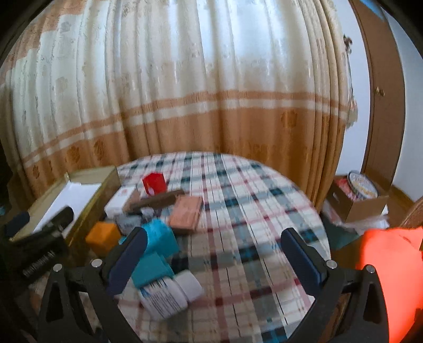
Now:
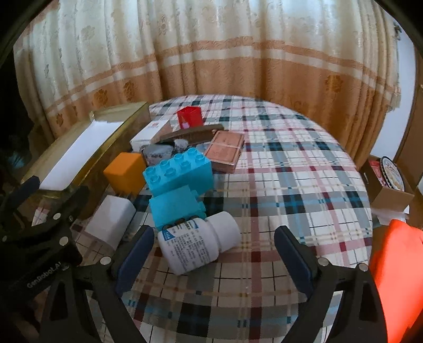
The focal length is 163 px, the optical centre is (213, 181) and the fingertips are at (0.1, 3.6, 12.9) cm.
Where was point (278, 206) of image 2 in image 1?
[235, 258]
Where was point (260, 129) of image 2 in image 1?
[218, 187]
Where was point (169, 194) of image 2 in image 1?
[142, 259]
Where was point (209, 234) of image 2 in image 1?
[177, 290]
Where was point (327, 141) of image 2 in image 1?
[282, 185]
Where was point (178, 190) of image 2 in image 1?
[148, 256]
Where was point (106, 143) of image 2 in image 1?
[84, 212]
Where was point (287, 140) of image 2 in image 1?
[242, 194]
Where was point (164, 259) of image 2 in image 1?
[146, 310]
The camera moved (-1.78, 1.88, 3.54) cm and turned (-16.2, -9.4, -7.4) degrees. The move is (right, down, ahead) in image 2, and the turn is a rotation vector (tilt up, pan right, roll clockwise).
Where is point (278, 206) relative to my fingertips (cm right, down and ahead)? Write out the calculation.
Same point in image 1: (235, 258)
Lens distortion: too large to triangulate
Estimated depth ≈ 14.9 cm
Right of the camera ≈ 6.4 cm
Down from the camera ≈ 2.5 cm
Offset = (right, down, depth) - fingertips = (6.4, 2.5, 14.9) - (0.1, 3.6, 12.9) = (6.3, -1.1, 2.0) cm
Is that point where the fingertips would close? no
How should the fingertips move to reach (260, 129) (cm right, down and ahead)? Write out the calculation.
Same point in image 1: (218, 187)
Lens distortion: too large to triangulate
Estimated depth ≈ 26.9 cm
Right of the camera ≈ 8.4 cm
Down from the camera ≈ -9.2 cm
Offset = (right, down, depth) - fingertips = (8.4, -9.2, 26.9) - (0.1, 3.6, 12.9) = (8.3, -12.8, 14.0) cm
Is that point where the fingertips would close? no
